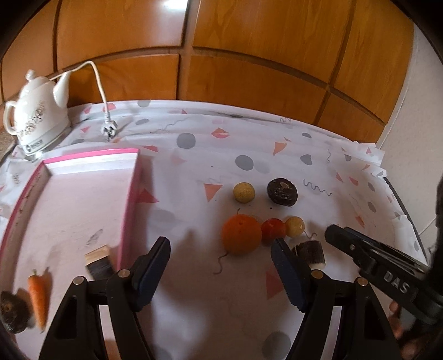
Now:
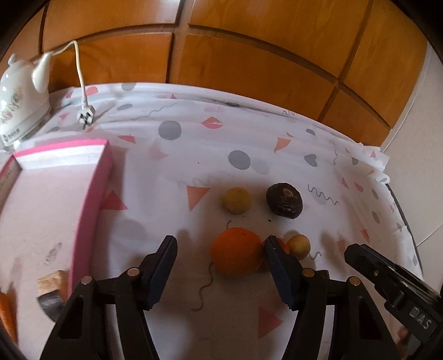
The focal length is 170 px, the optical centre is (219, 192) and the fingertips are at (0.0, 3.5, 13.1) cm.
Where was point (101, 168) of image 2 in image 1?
[136, 171]
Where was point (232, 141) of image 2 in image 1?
[237, 148]
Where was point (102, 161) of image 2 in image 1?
[136, 166]
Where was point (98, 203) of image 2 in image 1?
[134, 197]
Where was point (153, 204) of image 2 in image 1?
[179, 197]
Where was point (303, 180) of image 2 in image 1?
[299, 176]
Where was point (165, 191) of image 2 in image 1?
[187, 188]
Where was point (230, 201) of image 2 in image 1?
[238, 193]
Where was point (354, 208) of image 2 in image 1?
[349, 199]
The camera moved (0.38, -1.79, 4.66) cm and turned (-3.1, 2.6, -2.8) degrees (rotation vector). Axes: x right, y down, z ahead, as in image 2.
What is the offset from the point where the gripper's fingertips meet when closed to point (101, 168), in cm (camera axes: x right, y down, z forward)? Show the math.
Match in image 1: (136, 171)
Lens distortion: too large to triangulate
Estimated depth ≈ 12.2 cm
Right of the camera ≈ -10.4 cm
Down from the camera ≈ -2.1 cm
From the fingertips = (right, down, depth) - fingertips = (-10.4, -2.1, 12.2) - (0.0, 3.5, 13.1) = (-10.4, -5.6, -0.9) cm
If I closed now, would that point be between the fingertips? no
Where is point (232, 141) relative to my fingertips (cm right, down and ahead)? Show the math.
Match in image 1: (237, 148)
Lens distortion: small
With the camera's turn undone = (237, 148) rotated by (3.1, -2.6, 2.8) degrees = (232, 139)
Parallax in y = 139 - 141 = -2 px, too small to triangulate
Estimated depth ≈ 22.7 cm
Right of the camera ≈ 1.7 cm
Down from the camera ≈ -7.0 cm
From the fingertips = (right, down, depth) - fingertips = (1.7, -7.0, 22.7) - (0.0, 3.5, 13.1) = (1.7, -10.5, 9.6) cm
If I closed now, would that point be between the fingertips? no
